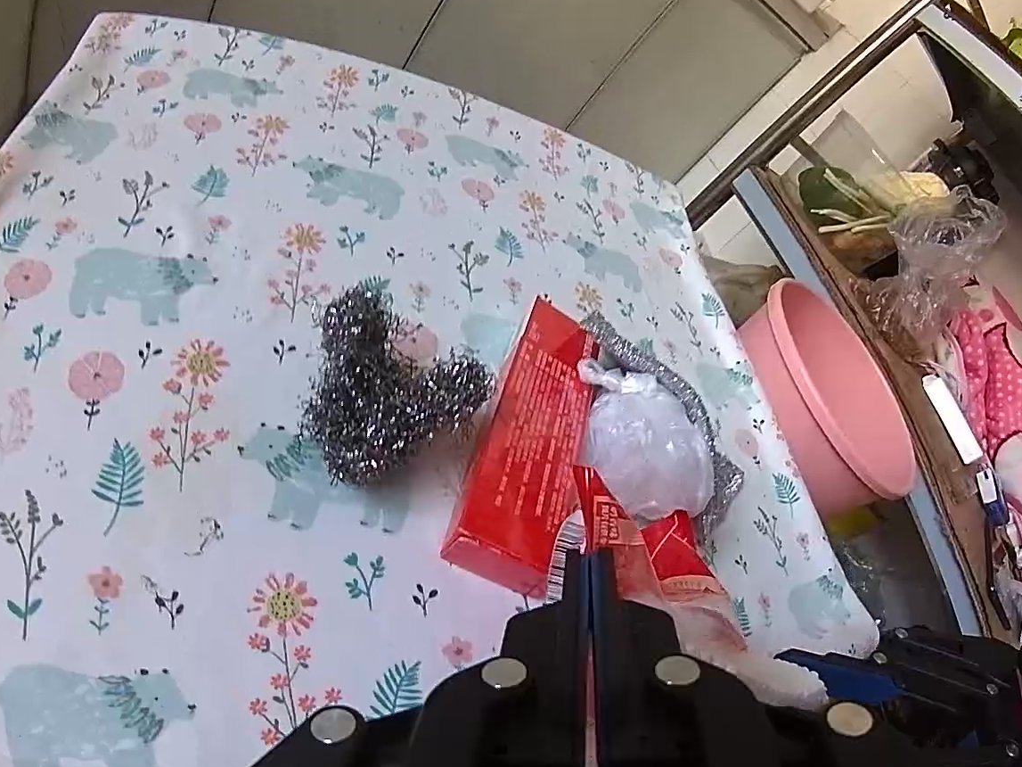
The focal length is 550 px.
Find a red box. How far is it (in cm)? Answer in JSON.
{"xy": [517, 496], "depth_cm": 19.3}
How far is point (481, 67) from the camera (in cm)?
88.6
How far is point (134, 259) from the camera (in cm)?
15.9
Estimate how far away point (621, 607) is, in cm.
10.6
